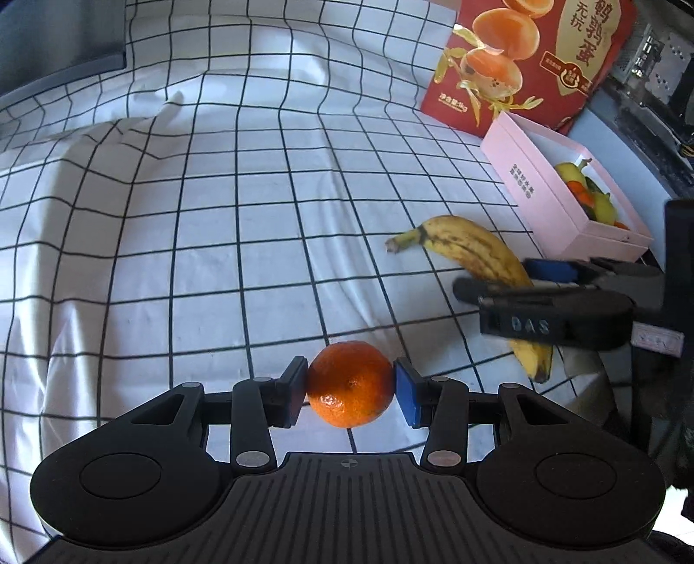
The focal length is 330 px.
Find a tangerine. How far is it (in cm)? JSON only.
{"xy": [350, 380], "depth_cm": 12.7}
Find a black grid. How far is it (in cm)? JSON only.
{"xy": [201, 206], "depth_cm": 23.0}
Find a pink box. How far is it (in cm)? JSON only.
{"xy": [524, 151], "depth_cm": 30.8}
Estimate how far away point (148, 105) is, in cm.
26.1
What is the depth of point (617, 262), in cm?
19.4
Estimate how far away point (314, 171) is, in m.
0.279
